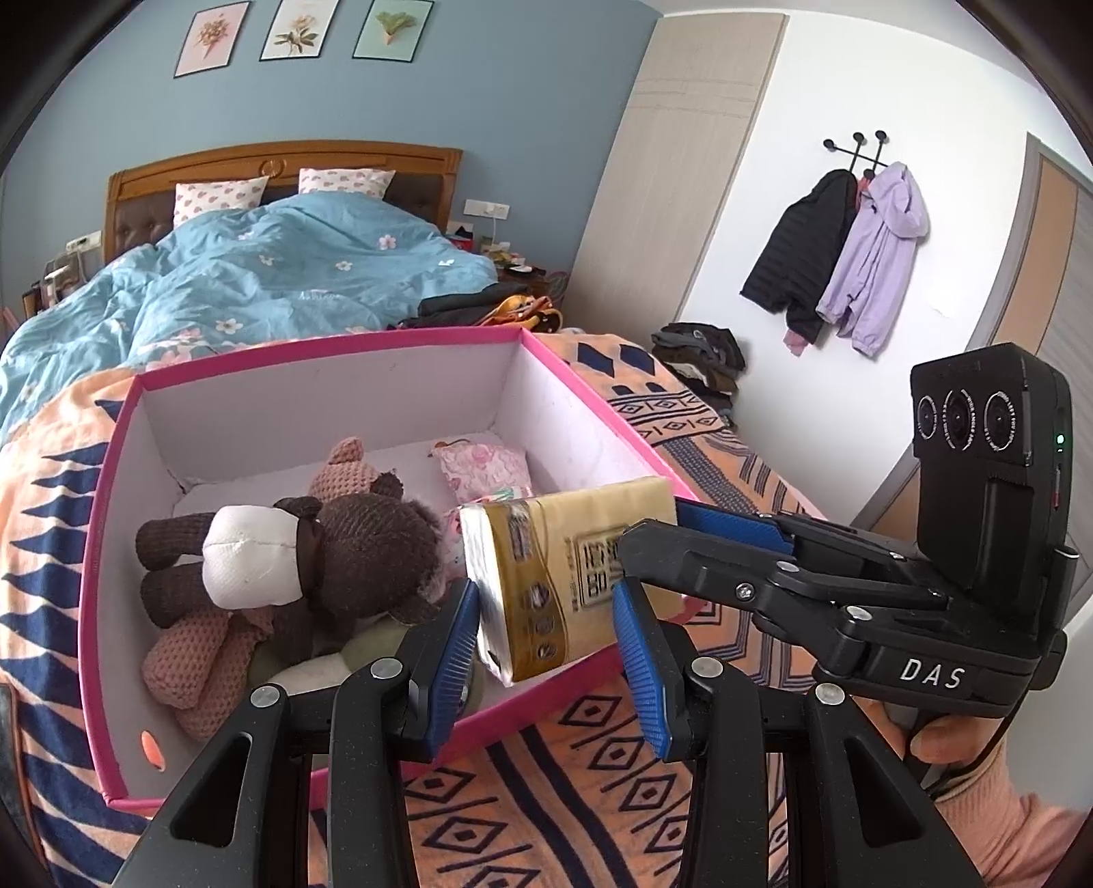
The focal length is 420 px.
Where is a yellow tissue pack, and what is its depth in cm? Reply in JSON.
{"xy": [561, 581], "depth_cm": 11.7}
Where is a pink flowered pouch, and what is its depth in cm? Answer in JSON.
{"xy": [482, 468], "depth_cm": 30.1}
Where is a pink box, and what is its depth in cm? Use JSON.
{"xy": [328, 349], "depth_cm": 23.7}
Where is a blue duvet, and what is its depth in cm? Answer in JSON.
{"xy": [240, 274], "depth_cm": 71.5}
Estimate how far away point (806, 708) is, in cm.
6.4
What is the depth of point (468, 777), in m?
0.175
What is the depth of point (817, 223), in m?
1.051
